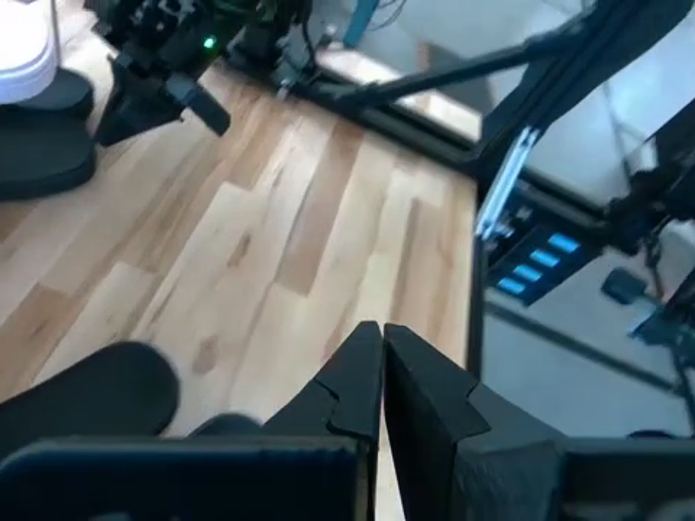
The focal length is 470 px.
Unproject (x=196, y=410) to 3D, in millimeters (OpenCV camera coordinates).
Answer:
(-124, 123, 381)

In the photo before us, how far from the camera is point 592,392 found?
1750 millimetres

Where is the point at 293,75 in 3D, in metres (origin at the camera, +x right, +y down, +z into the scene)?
(-0.076, -0.256, 0.652)

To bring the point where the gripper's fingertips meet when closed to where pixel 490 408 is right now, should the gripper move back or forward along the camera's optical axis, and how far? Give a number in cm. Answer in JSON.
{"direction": "back", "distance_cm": 4.4}

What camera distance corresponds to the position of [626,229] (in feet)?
2.369

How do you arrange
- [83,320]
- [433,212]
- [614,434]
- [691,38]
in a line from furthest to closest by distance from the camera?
1. [691,38]
2. [614,434]
3. [433,212]
4. [83,320]

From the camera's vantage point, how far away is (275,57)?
25.36 inches

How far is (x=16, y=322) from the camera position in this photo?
36.8 cm

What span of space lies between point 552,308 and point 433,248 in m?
1.540

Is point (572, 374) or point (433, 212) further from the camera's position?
point (572, 374)

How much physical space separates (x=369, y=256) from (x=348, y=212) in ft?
0.222

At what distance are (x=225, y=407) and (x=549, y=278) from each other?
2.029 ft

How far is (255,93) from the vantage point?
0.638 metres

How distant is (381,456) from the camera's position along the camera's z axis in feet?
1.373

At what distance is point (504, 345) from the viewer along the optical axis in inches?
67.55

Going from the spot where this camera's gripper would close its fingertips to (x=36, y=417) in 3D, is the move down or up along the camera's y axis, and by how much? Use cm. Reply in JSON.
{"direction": "down", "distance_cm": 8.3}

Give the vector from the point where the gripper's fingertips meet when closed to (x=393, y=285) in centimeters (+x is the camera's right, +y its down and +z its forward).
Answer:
(4.2, 0.9, 42.8)

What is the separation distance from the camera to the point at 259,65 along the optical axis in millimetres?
648

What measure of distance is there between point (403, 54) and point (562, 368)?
1.842 meters

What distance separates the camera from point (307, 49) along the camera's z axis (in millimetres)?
658

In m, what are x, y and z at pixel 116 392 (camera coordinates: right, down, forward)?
(-0.168, 0.096, 0.337)

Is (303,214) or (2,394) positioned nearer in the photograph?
(2,394)

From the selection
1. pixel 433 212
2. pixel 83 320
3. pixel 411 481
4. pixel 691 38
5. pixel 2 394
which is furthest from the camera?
pixel 691 38

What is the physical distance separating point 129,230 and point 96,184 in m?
0.064

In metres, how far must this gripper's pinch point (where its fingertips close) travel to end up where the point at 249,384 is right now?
0.328

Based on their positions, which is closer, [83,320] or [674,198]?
[83,320]

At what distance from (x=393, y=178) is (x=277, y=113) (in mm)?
179
